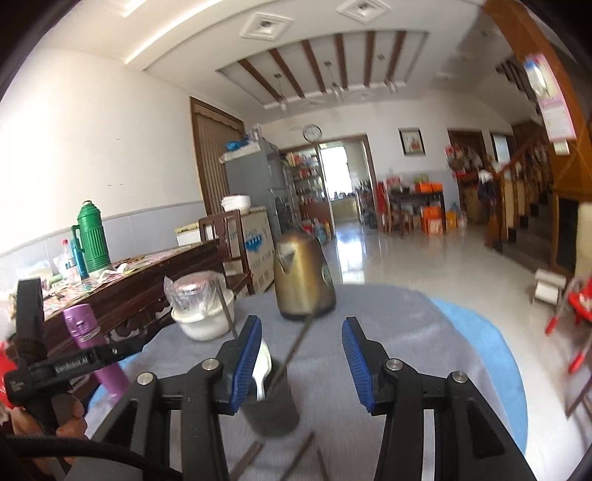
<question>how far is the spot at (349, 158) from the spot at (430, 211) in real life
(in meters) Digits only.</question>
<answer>2.02</answer>
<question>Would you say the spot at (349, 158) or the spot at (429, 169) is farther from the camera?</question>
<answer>spot at (349, 158)</answer>
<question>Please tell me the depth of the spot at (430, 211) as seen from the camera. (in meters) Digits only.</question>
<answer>3.51</answer>
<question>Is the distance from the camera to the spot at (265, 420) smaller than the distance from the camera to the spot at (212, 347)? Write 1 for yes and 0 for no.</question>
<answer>1</answer>
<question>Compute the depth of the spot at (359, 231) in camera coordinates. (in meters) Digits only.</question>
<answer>4.69</answer>
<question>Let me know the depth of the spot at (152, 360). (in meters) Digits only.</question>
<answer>0.45</answer>
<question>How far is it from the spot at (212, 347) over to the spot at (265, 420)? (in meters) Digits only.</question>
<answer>0.32</answer>
